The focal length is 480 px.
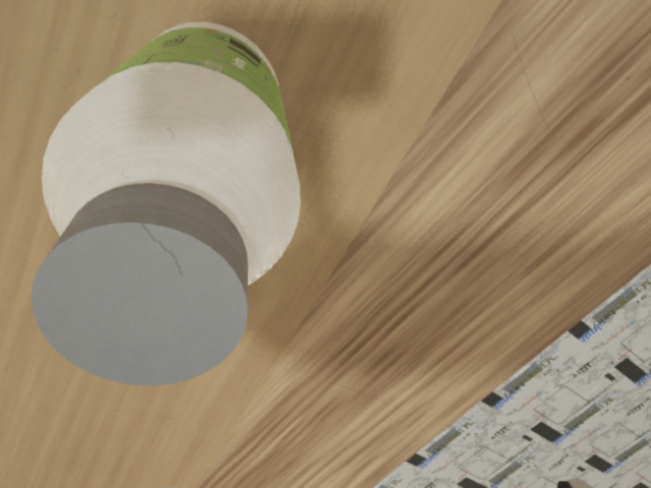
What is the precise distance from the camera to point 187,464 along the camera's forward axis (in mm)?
275

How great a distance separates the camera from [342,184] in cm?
19.9

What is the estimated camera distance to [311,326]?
0.237m

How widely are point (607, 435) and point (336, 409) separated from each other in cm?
175.5

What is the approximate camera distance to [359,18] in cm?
16.7

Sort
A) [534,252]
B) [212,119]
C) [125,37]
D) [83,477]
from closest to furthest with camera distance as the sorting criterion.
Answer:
1. [212,119]
2. [125,37]
3. [534,252]
4. [83,477]

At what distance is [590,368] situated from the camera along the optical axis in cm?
144.4

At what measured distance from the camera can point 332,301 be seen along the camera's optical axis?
0.755 feet

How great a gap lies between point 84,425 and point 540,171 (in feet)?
0.835

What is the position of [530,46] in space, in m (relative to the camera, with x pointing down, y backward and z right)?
(-0.074, -0.181, 0.077)

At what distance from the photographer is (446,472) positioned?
1.618 meters

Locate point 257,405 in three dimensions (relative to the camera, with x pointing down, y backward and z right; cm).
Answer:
(8.7, -25.9, -3.6)

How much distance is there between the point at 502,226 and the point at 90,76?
7.03 inches

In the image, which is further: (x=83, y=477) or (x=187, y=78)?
(x=83, y=477)

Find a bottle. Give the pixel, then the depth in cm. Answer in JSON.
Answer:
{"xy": [166, 207], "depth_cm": 6.8}

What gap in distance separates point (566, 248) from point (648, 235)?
0.138ft

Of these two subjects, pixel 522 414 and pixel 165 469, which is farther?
pixel 522 414

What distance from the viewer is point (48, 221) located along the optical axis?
190mm
